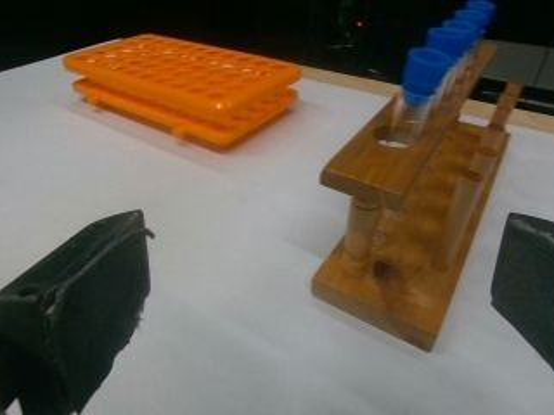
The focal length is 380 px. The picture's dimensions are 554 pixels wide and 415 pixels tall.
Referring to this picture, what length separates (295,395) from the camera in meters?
0.17

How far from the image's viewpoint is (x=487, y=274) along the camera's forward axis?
22.1cm

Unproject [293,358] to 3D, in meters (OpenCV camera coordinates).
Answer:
(0.008, 0.074, 0.183)

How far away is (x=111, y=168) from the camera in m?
0.32

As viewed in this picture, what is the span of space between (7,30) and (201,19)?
77.5 centimetres

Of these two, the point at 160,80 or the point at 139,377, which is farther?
the point at 160,80

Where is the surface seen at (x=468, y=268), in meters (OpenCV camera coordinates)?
(0.115, 0.037, 0.225)

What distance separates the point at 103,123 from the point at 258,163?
0.608 feet

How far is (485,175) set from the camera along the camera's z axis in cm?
18.5

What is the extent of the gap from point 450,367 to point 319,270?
0.08 meters

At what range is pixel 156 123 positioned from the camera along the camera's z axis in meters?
0.39

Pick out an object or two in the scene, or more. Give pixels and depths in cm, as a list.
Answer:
- wooden rack (419, 208): 24.7 cm

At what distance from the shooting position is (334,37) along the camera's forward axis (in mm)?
1791

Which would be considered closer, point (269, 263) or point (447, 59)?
point (447, 59)

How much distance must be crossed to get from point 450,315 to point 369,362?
0.179 feet

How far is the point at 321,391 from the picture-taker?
0.17 m

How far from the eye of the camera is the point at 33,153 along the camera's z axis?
0.35 meters

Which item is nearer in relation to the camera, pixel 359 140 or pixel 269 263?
pixel 359 140
